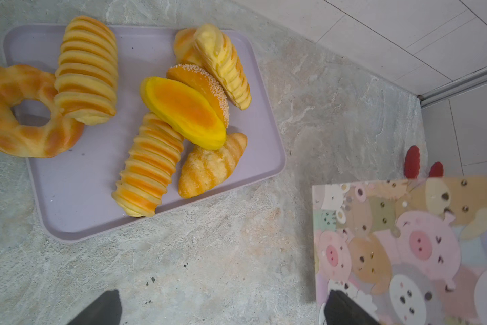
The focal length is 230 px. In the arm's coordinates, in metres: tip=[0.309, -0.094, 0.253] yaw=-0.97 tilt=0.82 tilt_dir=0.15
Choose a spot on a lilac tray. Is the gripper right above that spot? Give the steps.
Lilac tray: pixel (73, 178)
Where the gripper would land: (145, 255)
Gap right in the image ≈ -0.095 m
Gap up in the image ≈ 0.090 m
Image right, in the arm's axes = (cos(yaw), sin(yaw)) = (cos(-0.97), sin(-0.97)) = (0.565, -0.825)
Image up, in the arm's axes = (-sin(yaw), cos(yaw)) = (0.825, 0.565)
Move = gap right · image right + gap up · image up = -0.095 · (0.565, -0.825) + 0.090 · (0.825, 0.565) = (0.021, 0.129) m
New position = tip + move = (0.309, -0.094) + (0.021, 0.129) = (0.330, 0.035) m
Distance to move = √(0.021² + 0.129²) = 0.131 m
Lined up (within 0.02 m)? 0.131 ≥ 0.02, so no
